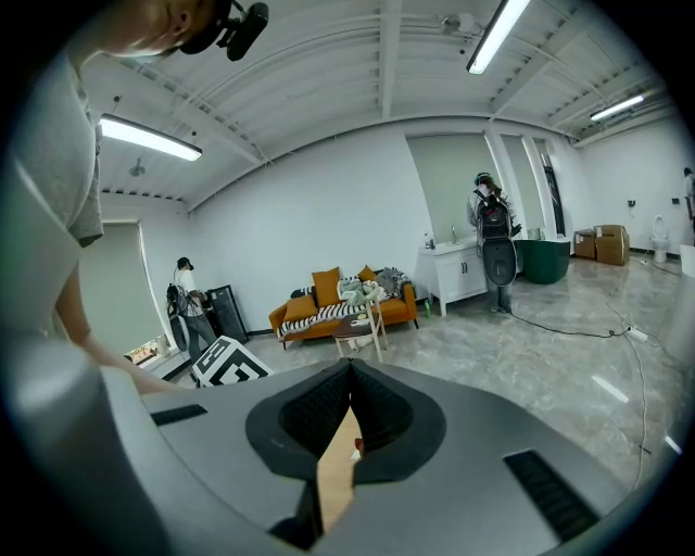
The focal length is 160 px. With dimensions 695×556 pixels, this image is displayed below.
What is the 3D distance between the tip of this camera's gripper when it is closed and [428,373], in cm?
130.0

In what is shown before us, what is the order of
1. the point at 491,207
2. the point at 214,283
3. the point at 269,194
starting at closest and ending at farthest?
the point at 491,207, the point at 269,194, the point at 214,283

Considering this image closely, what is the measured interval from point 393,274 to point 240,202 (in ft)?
8.738

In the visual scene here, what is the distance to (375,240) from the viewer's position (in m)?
2.169

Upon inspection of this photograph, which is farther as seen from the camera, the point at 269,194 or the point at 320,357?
the point at 269,194

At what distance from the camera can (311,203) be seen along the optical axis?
7.109ft

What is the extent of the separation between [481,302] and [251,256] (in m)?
3.407

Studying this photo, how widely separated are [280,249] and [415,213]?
6.547ft

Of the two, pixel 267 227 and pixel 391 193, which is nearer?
pixel 391 193

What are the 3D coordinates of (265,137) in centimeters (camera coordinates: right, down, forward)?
(-120.1, -200.0, 170.0)

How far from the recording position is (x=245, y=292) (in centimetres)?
250.4

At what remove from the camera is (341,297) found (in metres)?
1.925

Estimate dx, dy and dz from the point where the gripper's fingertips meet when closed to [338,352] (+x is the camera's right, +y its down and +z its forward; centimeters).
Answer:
(-13.6, 72.7, 157.6)

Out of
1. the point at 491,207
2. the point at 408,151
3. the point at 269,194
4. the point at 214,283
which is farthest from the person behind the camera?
the point at 214,283

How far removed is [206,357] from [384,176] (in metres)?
2.481

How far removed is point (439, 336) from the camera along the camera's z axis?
1.467 m

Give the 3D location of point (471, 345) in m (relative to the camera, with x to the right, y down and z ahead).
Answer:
(1.033, 0.564, 1.168)

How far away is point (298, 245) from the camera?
2286 millimetres

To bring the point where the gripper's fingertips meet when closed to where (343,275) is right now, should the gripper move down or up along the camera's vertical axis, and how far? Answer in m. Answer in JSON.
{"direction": "up", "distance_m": 0.123}

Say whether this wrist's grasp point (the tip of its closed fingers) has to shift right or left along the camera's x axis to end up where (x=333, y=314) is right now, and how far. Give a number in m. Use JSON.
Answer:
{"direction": "left", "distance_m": 0.189}

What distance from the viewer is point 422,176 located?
1992 millimetres

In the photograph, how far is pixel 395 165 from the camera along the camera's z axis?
1962mm

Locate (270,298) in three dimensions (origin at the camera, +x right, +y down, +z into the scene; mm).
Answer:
(-1297, 287, 2473)

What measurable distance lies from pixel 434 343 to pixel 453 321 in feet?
1.408

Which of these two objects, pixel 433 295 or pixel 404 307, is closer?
pixel 404 307

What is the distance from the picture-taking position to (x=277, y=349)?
6.684ft

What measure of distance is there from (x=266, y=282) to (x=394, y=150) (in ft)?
9.066
